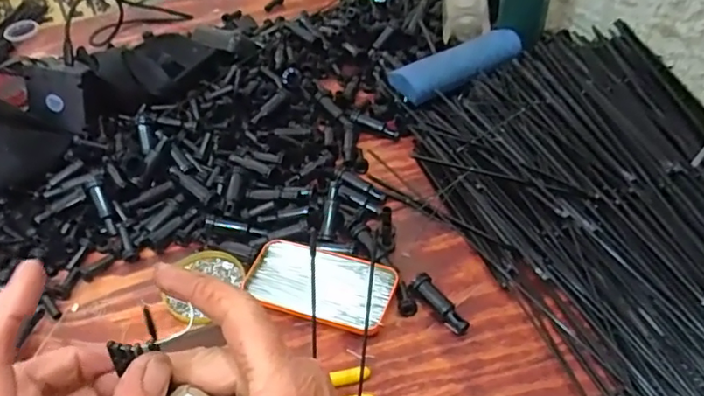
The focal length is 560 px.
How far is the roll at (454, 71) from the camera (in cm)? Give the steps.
Endpoints: (397, 91), (521, 41)
Physical span ≈ 16.9 cm
Span in the image = √((521 − 397)² + (91 − 41)²) = 134 px
Depth = focal length × physical span / span in the image = 560 × 16.9 / 134 = 70.6 cm
